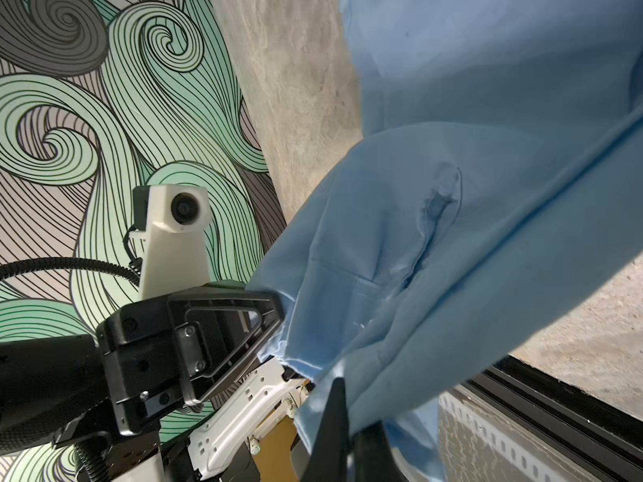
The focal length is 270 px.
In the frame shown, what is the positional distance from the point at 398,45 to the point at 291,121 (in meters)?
0.27

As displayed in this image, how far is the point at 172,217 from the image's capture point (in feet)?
0.65

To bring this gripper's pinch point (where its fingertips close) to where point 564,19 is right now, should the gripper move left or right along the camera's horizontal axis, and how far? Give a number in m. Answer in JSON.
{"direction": "right", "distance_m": 0.111}

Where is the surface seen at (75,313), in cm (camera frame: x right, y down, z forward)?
(-47.0, 13.1, 57.6)

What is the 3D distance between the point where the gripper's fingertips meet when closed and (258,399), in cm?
38.5

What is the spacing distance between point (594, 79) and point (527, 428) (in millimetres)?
297

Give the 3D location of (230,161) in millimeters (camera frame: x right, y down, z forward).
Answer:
(-210, -176, 659)

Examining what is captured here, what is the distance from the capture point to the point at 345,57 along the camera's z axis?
280 millimetres

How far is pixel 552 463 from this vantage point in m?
0.24

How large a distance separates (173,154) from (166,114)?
7.4cm

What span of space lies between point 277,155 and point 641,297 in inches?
20.93

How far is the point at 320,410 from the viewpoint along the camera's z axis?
93 mm

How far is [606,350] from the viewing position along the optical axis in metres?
0.17

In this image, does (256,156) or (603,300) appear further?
(256,156)

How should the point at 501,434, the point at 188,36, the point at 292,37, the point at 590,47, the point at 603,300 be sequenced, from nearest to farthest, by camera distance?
the point at 590,47 < the point at 603,300 < the point at 501,434 < the point at 292,37 < the point at 188,36

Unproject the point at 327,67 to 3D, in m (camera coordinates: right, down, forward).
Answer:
(0.009, -0.189, 0.313)

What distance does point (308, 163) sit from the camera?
449 mm

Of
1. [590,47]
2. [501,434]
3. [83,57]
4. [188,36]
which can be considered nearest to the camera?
[590,47]

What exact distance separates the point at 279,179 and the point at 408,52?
0.43 meters

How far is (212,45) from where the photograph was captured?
0.60 metres

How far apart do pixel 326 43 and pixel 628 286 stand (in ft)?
1.09

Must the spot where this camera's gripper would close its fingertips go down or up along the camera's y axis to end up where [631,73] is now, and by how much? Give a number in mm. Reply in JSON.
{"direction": "up", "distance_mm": 121}

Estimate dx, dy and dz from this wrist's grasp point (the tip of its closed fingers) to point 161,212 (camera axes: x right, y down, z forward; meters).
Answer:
(-0.114, -0.067, 0.097)

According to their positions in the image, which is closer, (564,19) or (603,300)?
(564,19)

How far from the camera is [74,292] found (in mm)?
568

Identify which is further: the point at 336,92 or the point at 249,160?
the point at 249,160

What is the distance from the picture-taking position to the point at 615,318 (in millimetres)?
159
